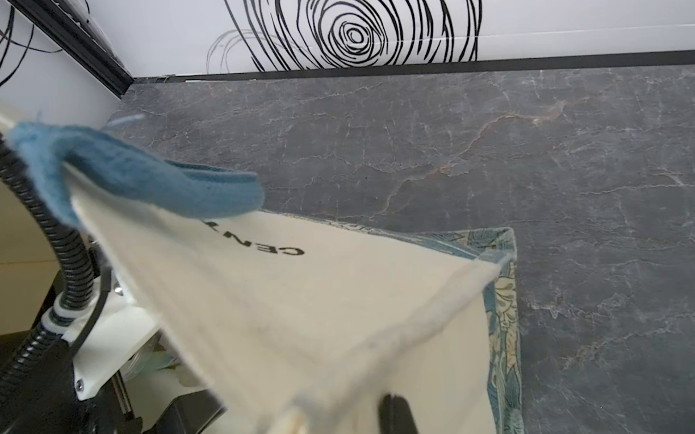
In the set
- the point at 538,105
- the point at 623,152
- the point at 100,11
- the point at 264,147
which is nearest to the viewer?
the point at 623,152

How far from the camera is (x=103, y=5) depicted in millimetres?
565

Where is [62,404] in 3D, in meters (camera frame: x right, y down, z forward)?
(-0.137, 0.084, 0.200)

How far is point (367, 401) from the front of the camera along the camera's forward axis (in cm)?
8.4

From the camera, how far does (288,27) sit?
1.583 feet

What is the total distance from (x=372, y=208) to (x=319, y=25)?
0.790ft

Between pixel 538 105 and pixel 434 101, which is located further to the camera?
pixel 434 101

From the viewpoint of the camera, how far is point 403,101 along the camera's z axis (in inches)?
15.98

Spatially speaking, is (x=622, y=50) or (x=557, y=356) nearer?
(x=557, y=356)

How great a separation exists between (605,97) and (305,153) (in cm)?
29.9

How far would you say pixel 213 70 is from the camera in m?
0.589

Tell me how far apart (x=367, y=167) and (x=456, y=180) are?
0.302 feet

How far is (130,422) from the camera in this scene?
202 millimetres

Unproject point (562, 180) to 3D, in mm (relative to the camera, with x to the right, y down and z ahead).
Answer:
(182, -29, 308)

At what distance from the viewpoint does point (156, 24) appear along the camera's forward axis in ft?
1.828

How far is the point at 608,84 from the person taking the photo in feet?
1.075

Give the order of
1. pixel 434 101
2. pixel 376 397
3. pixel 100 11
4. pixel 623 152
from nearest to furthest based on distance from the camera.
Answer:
pixel 376 397 → pixel 623 152 → pixel 434 101 → pixel 100 11

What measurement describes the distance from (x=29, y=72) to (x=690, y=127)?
0.786m

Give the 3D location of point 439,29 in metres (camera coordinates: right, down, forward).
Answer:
(0.104, -0.196, 0.412)

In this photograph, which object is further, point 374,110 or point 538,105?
point 374,110

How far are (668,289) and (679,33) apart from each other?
23.7 centimetres

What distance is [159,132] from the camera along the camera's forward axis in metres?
0.535

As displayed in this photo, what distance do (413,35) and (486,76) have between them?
0.336ft
